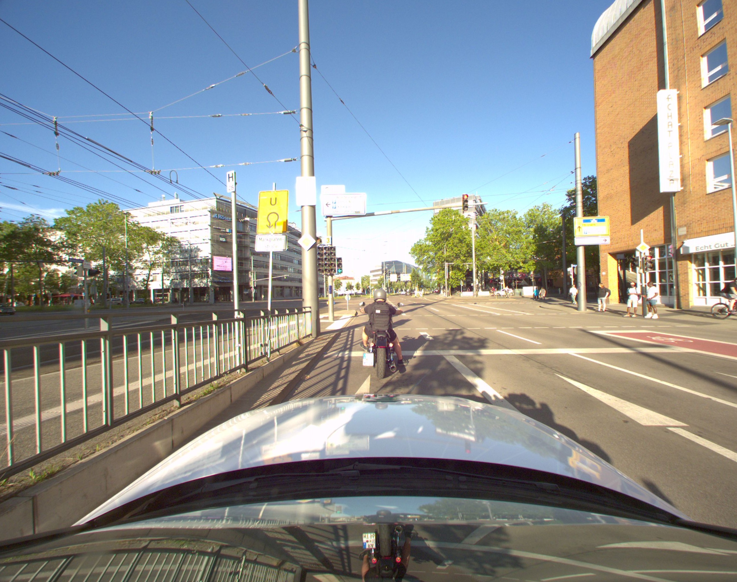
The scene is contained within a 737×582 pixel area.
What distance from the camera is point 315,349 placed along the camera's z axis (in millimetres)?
6757

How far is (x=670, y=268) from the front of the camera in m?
16.7

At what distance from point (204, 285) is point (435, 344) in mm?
70793

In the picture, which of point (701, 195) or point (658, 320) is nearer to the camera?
point (658, 320)

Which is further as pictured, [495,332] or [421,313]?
[421,313]

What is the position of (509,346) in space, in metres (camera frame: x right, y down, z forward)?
(3.65, 1.51, 7.40)

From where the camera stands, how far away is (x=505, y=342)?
8.01 meters

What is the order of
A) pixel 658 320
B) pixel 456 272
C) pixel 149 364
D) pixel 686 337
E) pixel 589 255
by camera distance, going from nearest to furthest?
pixel 149 364, pixel 686 337, pixel 658 320, pixel 589 255, pixel 456 272

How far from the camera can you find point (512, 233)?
5891 cm

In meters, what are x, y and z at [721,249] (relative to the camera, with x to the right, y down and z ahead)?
(17.66, -2.00, 14.01)

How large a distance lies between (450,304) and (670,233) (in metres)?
15.6

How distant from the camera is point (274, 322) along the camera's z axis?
14.0m

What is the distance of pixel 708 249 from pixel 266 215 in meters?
21.2

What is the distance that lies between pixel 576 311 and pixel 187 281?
248 ft

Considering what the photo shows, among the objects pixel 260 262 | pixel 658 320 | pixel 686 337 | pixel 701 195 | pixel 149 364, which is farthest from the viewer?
pixel 260 262

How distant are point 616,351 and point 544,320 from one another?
23.7ft

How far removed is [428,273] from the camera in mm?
73324

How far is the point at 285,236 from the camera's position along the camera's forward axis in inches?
211

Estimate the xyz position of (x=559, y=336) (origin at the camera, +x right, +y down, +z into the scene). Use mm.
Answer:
(5976, 1484, 8860)

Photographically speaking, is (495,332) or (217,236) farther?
(217,236)

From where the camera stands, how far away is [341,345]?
771 cm

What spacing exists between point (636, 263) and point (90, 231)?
2861 inches

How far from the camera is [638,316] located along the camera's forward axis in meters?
14.0
